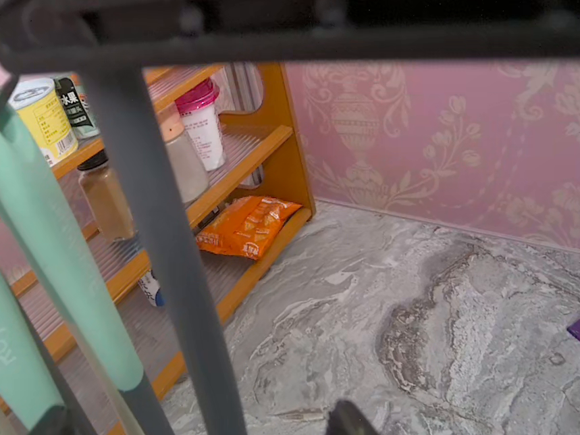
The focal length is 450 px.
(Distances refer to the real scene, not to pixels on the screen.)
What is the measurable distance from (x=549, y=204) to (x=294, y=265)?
1.088 feet

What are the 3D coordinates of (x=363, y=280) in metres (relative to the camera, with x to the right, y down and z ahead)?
(0.087, 0.073, 0.624)

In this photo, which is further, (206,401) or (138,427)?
(138,427)

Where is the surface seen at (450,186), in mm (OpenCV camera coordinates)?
(224, -47, 717)

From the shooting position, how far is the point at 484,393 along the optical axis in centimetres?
48.3

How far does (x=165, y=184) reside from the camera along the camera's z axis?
6.9cm

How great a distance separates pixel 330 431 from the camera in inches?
3.99

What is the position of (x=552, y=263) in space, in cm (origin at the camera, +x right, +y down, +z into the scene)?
(28.9, 4.4, 59.3)

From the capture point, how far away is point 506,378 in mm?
492

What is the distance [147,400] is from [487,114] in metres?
0.580

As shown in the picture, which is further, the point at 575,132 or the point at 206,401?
the point at 575,132

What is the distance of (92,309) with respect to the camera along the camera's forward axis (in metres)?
0.142

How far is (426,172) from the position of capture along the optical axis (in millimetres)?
725

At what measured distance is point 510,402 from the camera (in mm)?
474

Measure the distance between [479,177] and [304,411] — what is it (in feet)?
1.279

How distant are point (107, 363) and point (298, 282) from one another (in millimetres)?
493

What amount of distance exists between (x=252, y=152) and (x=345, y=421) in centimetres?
52.9

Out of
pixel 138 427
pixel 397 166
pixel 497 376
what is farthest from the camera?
pixel 397 166

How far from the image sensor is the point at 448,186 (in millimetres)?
719

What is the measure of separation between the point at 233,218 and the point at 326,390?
0.277 metres

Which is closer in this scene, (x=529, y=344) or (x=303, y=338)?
(x=529, y=344)

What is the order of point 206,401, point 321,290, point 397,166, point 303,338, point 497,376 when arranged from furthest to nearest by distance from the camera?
1. point 397,166
2. point 321,290
3. point 303,338
4. point 497,376
5. point 206,401

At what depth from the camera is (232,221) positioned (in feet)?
2.260
